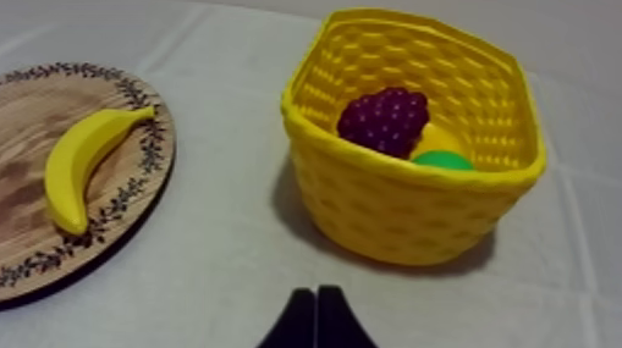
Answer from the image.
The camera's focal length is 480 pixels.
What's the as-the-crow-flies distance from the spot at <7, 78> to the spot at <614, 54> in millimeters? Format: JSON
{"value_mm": 783}
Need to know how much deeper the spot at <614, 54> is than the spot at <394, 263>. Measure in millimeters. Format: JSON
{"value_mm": 249}
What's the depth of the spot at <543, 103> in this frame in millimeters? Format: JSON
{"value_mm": 542}
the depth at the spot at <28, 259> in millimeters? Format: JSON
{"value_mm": 285}
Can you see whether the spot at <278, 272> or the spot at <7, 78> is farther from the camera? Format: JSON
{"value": "spot at <7, 78>"}
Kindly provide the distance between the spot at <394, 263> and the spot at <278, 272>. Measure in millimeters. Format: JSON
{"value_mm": 81}
